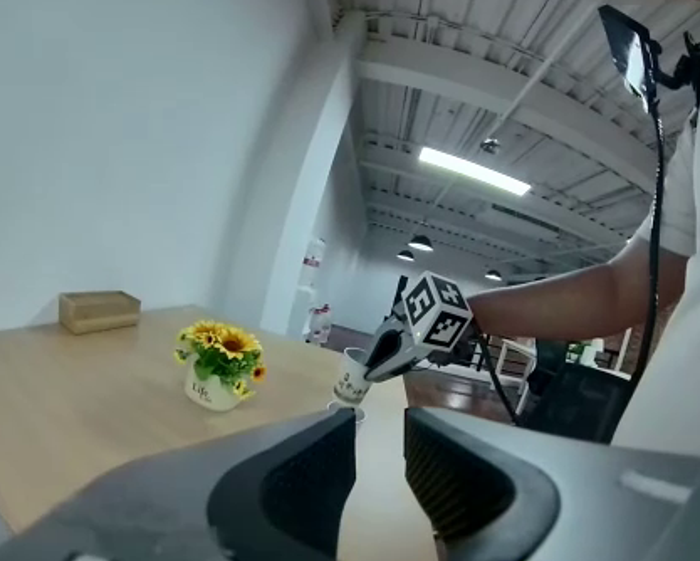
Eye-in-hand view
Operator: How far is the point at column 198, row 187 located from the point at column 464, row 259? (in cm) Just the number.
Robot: 409.3
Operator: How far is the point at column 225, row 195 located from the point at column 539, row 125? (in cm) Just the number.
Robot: 222.5
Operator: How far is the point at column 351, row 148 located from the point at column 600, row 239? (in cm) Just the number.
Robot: 385.8
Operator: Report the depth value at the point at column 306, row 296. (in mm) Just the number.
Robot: 2118
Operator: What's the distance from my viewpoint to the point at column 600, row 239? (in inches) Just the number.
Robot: 109.5
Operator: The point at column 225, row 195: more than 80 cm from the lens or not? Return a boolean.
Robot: True
